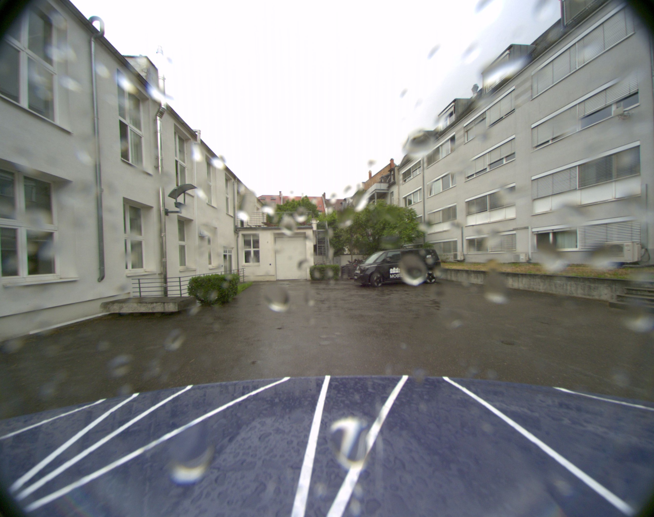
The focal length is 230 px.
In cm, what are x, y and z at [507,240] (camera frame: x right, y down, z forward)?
(1210, -135, 1549)

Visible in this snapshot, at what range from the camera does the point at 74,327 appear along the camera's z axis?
5627 millimetres

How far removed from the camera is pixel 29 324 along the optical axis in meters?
4.76

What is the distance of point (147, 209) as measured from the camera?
8188mm

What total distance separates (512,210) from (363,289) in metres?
11.7

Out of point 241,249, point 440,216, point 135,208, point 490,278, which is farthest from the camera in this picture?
point 440,216

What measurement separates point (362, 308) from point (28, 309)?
25.4ft

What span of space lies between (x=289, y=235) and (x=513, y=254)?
1544 cm

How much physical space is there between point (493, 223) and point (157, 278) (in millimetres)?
19991

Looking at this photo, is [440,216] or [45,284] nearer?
[45,284]

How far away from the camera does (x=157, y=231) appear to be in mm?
8574

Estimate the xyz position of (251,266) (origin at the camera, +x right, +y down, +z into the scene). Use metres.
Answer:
(-5.75, 0.44, 17.18)

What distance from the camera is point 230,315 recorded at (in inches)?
266

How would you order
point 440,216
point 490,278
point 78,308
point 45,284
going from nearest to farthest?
point 45,284 < point 78,308 < point 490,278 < point 440,216

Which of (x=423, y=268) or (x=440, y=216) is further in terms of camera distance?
(x=440, y=216)

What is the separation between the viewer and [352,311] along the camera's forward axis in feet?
22.9

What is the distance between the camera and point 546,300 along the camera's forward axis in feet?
25.4

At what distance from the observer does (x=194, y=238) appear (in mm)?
11172

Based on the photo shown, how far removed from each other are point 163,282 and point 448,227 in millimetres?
21768

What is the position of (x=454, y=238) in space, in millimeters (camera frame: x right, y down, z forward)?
(11152, -2004, 20263)

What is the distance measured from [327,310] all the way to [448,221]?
1857 cm

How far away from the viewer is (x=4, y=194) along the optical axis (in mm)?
4827

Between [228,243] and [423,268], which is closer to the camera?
[423,268]
